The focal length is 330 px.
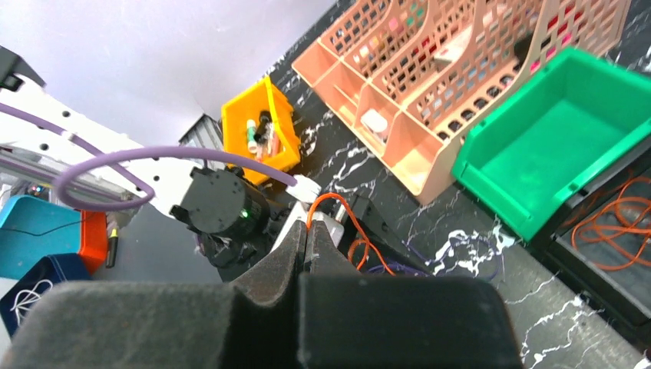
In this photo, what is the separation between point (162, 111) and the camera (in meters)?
0.761

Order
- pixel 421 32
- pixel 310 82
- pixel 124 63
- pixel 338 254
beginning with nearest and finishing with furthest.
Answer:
pixel 338 254
pixel 421 32
pixel 310 82
pixel 124 63

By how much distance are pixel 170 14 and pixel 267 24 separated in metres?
0.202

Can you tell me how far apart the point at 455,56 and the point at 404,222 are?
0.247 m

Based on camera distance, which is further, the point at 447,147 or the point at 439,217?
the point at 439,217

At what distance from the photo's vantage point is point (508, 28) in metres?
0.423

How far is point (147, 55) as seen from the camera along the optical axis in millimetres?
673

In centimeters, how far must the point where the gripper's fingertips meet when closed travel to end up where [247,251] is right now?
18.5

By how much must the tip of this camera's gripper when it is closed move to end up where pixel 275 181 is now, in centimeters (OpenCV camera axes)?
(-8.5, -2.9, 46.8)

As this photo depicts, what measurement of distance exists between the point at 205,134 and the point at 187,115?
62mm

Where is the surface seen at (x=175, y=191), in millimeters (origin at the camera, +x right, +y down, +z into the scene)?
(-157, 4, 346)

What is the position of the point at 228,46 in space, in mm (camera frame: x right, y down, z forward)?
(-218, -315, 739)

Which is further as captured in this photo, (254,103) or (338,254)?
(254,103)

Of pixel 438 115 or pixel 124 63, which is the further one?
pixel 124 63

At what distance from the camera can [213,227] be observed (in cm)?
28.0

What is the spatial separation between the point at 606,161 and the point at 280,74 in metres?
0.611

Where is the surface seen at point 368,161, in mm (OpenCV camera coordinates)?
(67, -42, 533)

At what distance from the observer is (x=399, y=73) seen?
19.51 inches

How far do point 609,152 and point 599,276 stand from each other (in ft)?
0.374

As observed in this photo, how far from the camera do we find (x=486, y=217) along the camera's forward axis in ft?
1.353

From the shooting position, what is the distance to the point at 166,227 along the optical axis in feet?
2.392

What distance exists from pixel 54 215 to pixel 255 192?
764mm

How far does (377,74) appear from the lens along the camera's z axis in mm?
475

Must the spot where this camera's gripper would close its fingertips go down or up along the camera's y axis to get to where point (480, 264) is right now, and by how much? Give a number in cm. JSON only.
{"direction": "down", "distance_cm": 7.4}

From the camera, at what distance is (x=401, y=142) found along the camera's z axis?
47.3 cm

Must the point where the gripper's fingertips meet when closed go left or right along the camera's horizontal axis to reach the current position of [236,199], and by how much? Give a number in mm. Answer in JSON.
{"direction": "left", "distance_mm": 69}

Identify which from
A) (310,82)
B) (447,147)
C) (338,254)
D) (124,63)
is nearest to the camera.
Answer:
(338,254)
